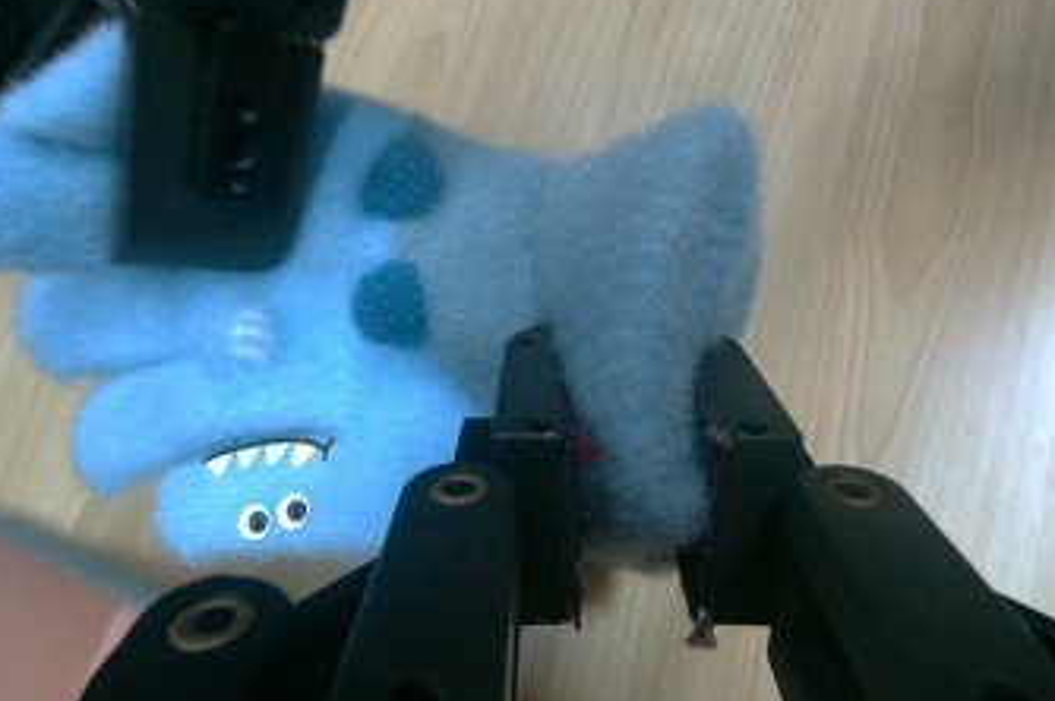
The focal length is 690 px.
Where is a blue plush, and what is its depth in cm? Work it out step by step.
Location: (295, 377)
Opposite edges: (276, 552), (336, 92)
Size in pixels = √((336 - 276)² + (552 - 92)²) = 464 px
Actual size ≈ 7.9 cm
Depth = focal length × actual size / size in pixels = 690 × 7.9 / 464 = 11.7 cm
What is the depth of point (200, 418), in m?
0.112
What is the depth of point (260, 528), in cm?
11.0
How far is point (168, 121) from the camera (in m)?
0.096
